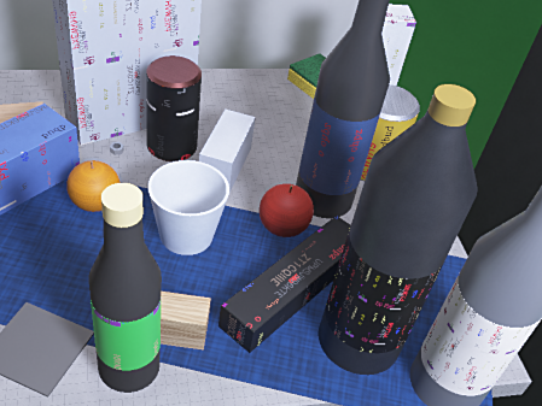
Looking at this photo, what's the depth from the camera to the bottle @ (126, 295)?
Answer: 535 millimeters
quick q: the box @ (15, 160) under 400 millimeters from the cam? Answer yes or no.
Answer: no
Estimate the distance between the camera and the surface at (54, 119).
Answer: 797 millimeters
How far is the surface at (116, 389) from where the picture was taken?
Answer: 631 millimeters
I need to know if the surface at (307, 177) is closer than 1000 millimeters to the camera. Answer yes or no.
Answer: yes
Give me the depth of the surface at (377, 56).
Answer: 702 millimeters
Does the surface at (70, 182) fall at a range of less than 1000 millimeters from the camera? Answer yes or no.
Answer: yes
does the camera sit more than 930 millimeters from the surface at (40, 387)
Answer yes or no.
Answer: no
